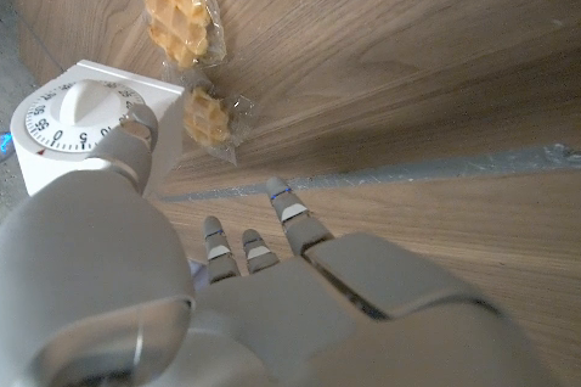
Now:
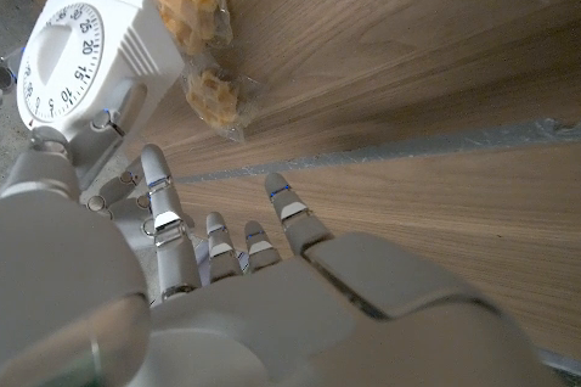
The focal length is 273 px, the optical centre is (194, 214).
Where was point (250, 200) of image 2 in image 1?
[239, 221]
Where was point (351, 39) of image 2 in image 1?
[351, 58]
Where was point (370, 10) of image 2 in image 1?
[371, 28]
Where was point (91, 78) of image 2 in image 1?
moved
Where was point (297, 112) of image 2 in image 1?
[291, 132]
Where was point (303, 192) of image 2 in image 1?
hidden
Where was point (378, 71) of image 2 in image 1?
[378, 91]
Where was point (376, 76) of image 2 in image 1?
[376, 96]
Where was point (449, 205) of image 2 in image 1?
[449, 230]
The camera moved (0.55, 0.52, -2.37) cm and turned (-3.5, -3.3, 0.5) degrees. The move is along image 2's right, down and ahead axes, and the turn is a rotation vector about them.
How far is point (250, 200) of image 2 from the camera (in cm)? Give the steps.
Match in image 1: (239, 221)
Lens distortion: small
Corrected for the turn = (239, 221) rotated by (3.5, 3.3, -0.5) degrees = (255, 204)
Parallax in x = 255 - 250 = 5 px, too small to triangulate
Depth by eye ≈ 53.8 cm
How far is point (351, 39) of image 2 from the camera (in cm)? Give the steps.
Match in image 1: (351, 58)
Lens distortion: small, but non-square pixels can throw off triangulation
Depth by eye ≈ 22.6 cm
